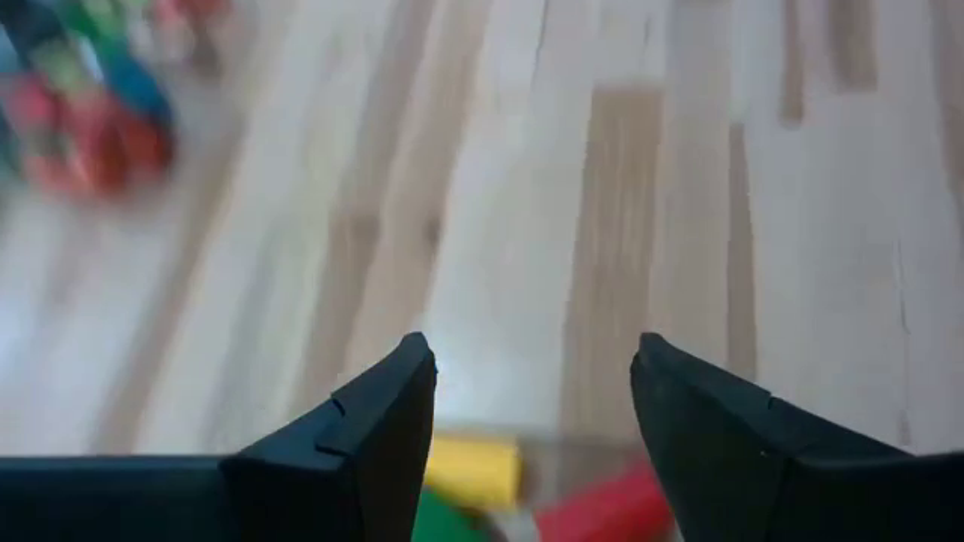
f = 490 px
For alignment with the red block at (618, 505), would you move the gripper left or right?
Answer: Right
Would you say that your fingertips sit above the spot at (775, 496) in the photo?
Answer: Yes
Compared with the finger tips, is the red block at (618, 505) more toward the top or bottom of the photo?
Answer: Bottom
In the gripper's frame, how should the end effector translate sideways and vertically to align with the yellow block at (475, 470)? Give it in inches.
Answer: Left 0.6 inches / down 4.6 inches
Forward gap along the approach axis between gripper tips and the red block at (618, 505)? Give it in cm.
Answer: About 8.2 centimetres
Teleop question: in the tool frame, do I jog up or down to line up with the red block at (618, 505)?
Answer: Down
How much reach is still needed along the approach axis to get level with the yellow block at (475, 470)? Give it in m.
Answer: About 0.098 metres
